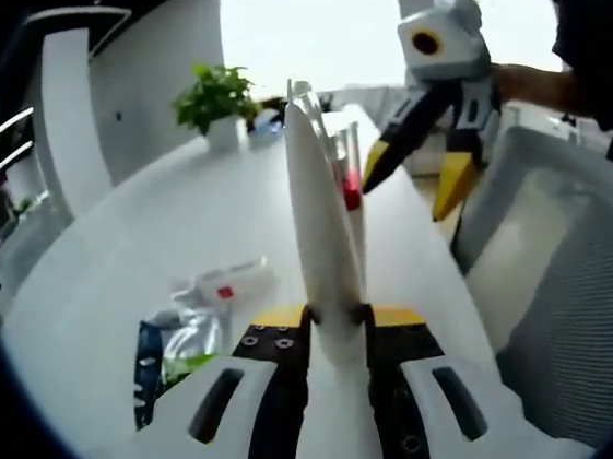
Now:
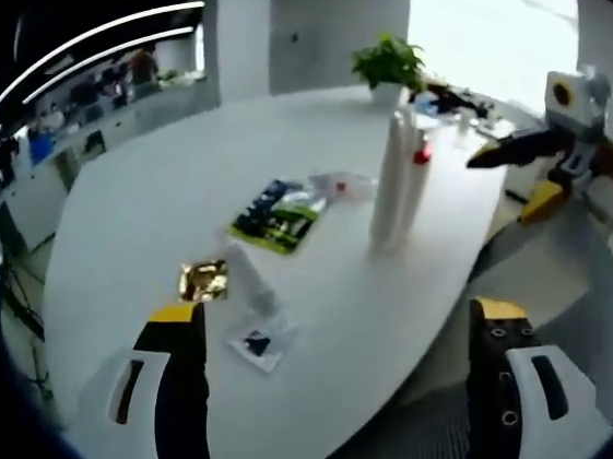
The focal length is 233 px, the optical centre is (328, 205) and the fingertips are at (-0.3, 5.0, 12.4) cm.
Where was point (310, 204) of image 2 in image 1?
[204, 342]
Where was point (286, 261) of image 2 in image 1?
out of view
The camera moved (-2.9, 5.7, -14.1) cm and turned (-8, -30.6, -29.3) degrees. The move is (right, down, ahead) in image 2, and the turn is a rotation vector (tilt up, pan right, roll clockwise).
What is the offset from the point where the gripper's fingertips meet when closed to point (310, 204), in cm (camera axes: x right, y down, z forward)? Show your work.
In image 1: (204, 342)
Lens distortion: too large to triangulate
Estimated depth ≈ 37.1 cm
Right of the camera ≈ -2.9 cm
Down from the camera ≈ 0.0 cm
From the fingertips = (right, down, depth) - fingertips = (-2.9, 0.0, 37.1) - (-0.3, 5.0, 12.4) = (-2.6, -5.0, 24.7) cm
Between the fingers? no
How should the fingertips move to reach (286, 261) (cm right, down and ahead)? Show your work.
In image 1: out of view, so can't triangulate
Estimated depth ≈ 28.0 cm
Right of the camera ≈ -5.2 cm
Down from the camera ≈ 7.0 cm
From the fingertips = (right, down, depth) - fingertips = (-5.2, 7.0, 28.0) - (-0.3, 5.0, 12.4) = (-4.9, 2.0, 15.6) cm
Between the fingers? no
